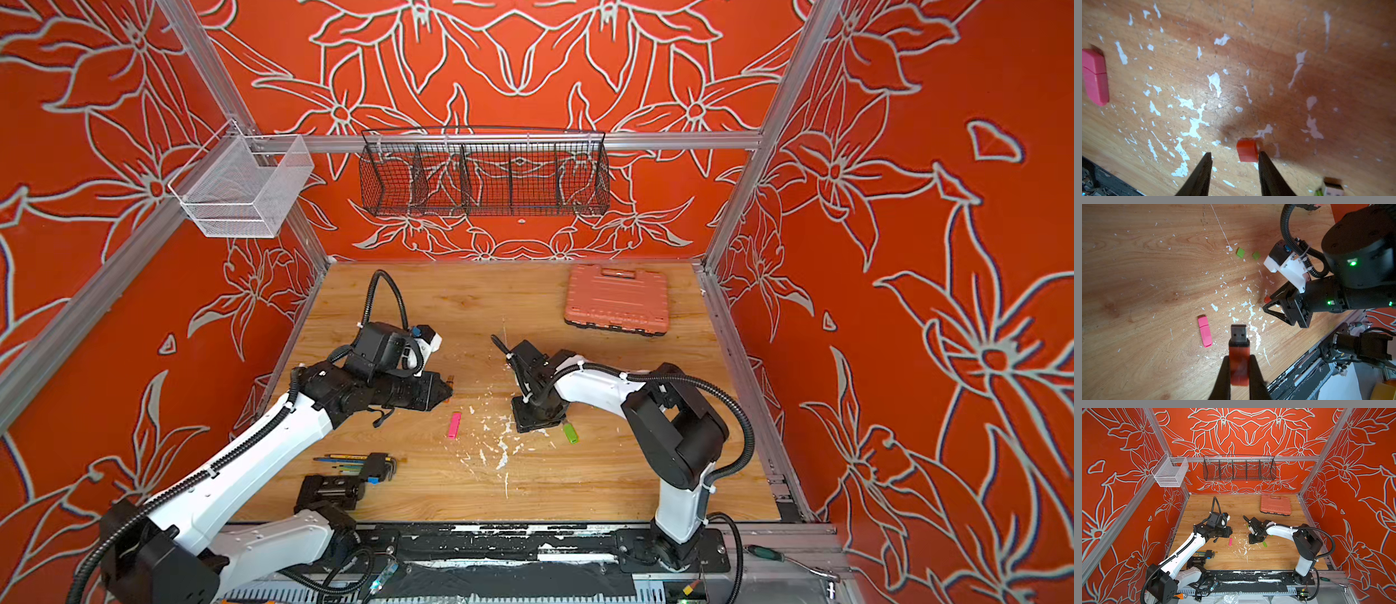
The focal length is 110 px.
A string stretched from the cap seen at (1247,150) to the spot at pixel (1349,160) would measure seven centimetres.
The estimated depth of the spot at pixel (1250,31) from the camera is seven centimetres.
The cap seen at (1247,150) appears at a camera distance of ten centimetres.
